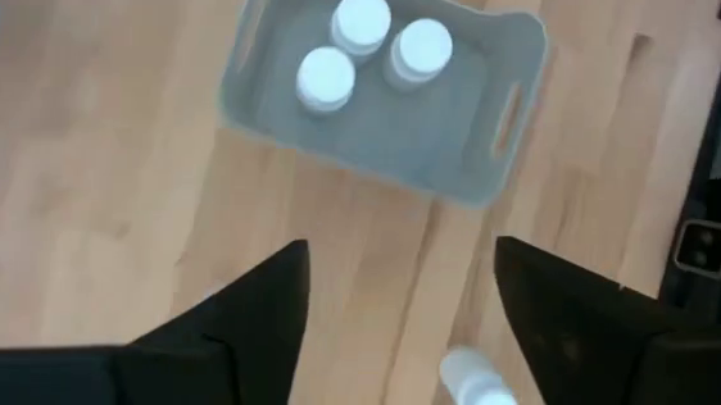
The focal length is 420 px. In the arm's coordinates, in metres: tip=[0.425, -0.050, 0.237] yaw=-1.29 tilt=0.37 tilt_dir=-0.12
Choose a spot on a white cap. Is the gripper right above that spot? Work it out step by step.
White cap: pixel (325, 80)
Where the gripper would land: (331, 199)
Gap right in the picture ≈ -0.010 m
Gap up in the picture ≈ 0.082 m
Picture right, in the arm's axes = (cos(yaw), sin(yaw)) = (cos(-1.29), sin(-1.29)) = (0.277, -0.961)
Picture up, in the arm's axes = (-sin(yaw), cos(yaw)) = (0.961, 0.277)
Move = gap right · picture right + gap up · picture up = -0.010 · (0.277, -0.961) + 0.082 · (0.961, 0.277) = (0.076, 0.032) m
Target = tip + move = (0.425, -0.050) + (0.076, 0.032) = (0.501, -0.018) m
Distance to move = √(0.076² + 0.032²) = 0.082 m
Lined up (within 0.02 m)? 0.082 ≥ 0.02, so no
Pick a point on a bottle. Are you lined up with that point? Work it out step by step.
Bottle: pixel (418, 57)
Where the gripper would land: (331, 199)
Gap right in the picture ≈ 0.053 m
Gap up in the picture ≈ 0.099 m
Picture right, in the arm's axes = (cos(yaw), sin(yaw)) = (cos(-1.29), sin(-1.29)) = (0.277, -0.961)
Picture up, in the arm's axes = (-sin(yaw), cos(yaw)) = (0.961, 0.277)
Move = gap right · picture right + gap up · picture up = 0.053 · (0.277, -0.961) + 0.099 · (0.961, 0.277) = (0.110, -0.024) m
Target = tip + move = (0.425, -0.050) + (0.110, -0.024) = (0.535, -0.074) m
Distance to move = √(0.110² + (-0.024)²) = 0.113 m
Lined up (within 0.02 m)? 0.113 ≥ 0.02, so no
